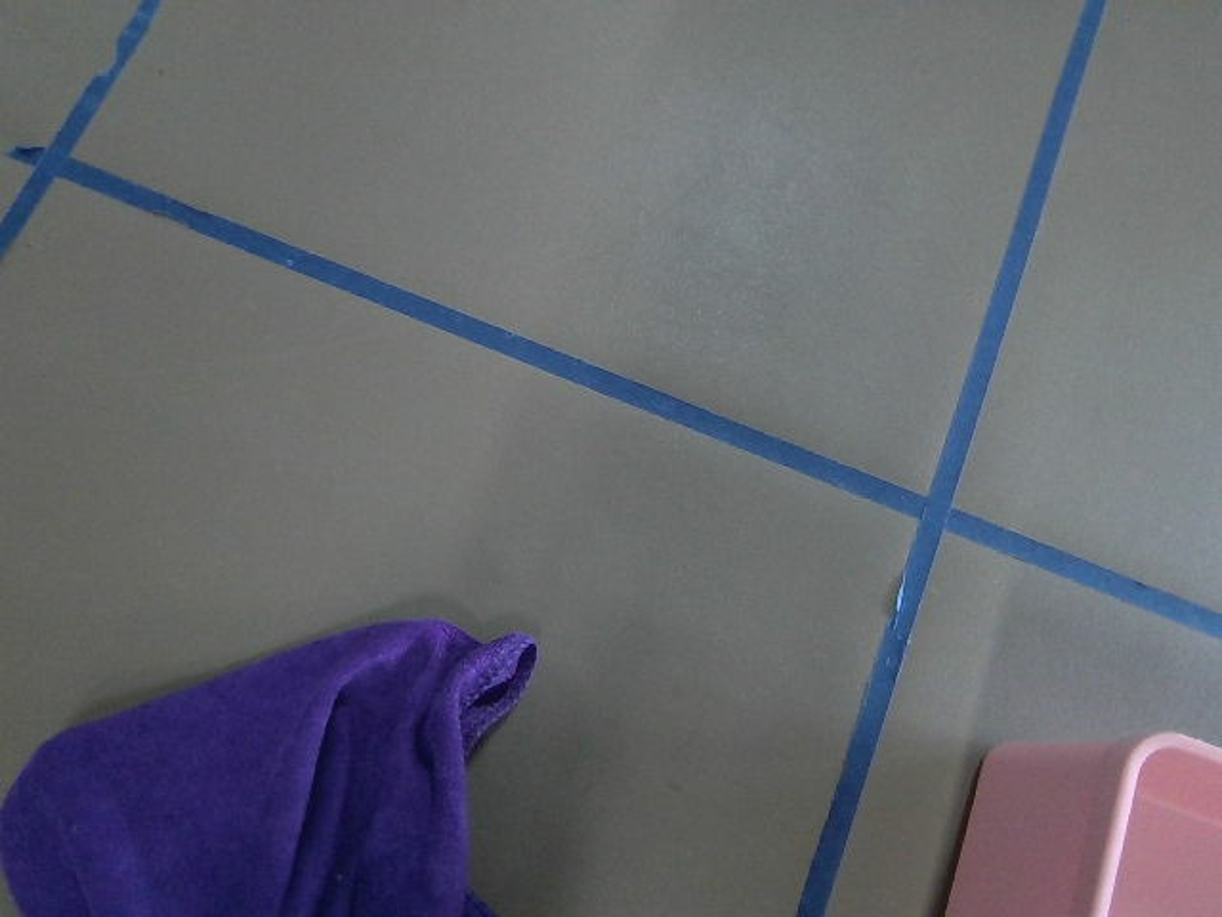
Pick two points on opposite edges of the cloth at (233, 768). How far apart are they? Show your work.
Physical size ~ 15.5 cm
Endpoints: (25, 768), (464, 768)
Apparent size = 464 - 25 = 439 px
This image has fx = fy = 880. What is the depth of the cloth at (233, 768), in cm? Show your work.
Distance from the camera = focal length * physical size / apparent size = 880 * 15.5 / 439 = 31.1 cm
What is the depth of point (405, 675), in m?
0.314
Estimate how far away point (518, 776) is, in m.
0.331
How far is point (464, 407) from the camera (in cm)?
36.0
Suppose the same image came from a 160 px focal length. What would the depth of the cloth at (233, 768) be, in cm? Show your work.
Distance from the camera = focal length * physical size / apparent size = 160 * 15.5 / 439 = 5.6 cm
